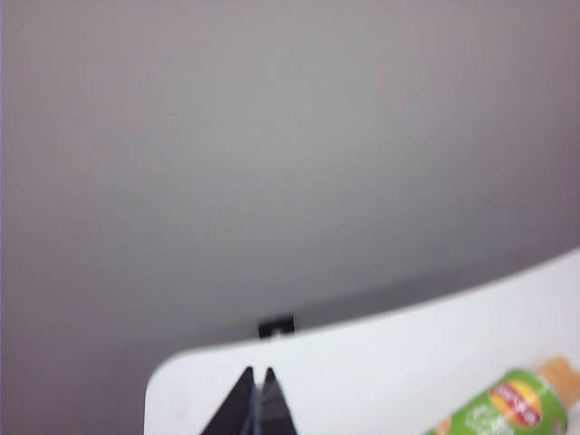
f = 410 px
1. Which is nearer to the camera, would you say: the spot at (471, 255) or the spot at (149, 95)?
the spot at (149, 95)
2. Please report the distance between the lens and the spot at (562, 348). Answer in m.
~0.496 m
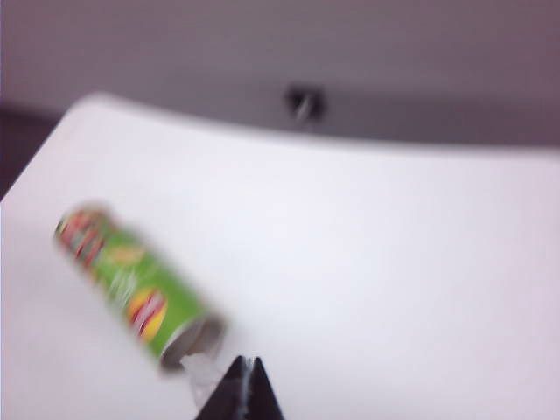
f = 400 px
3. Which is nearer to the camera, would you say: the spot at (527, 334) or the spot at (196, 247)?
the spot at (527, 334)
4. Please report the distance between the lens and the spot at (55, 309). Answer in m.
~0.457 m
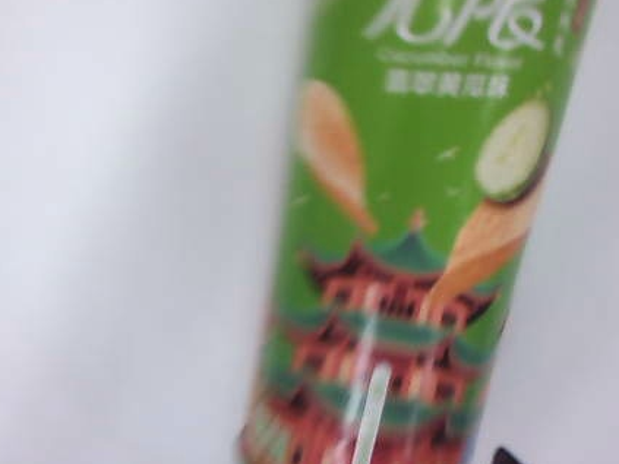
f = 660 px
5. Which is nearer to the camera, would you say: the spot at (435, 363) or the spot at (201, 101)?
the spot at (435, 363)
6. Please report the distance between the lens and the spot at (442, 22). Answer in m.
~0.133 m
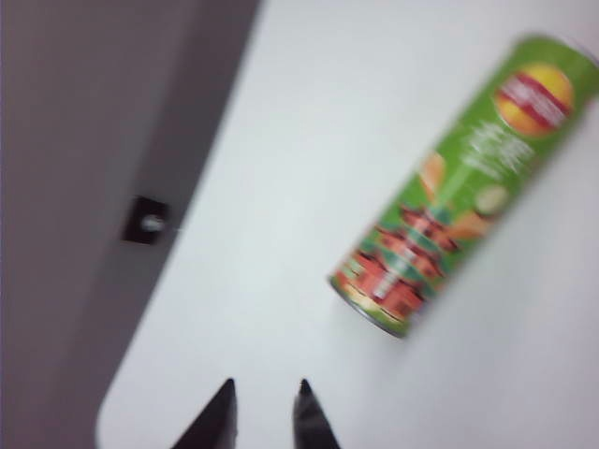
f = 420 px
7. Which is nearer to the camera, would you say: the spot at (577, 395) or the spot at (438, 18)?
the spot at (577, 395)
8. Please report the distance between the lens and the spot at (311, 157). Answer in m.
~0.377 m
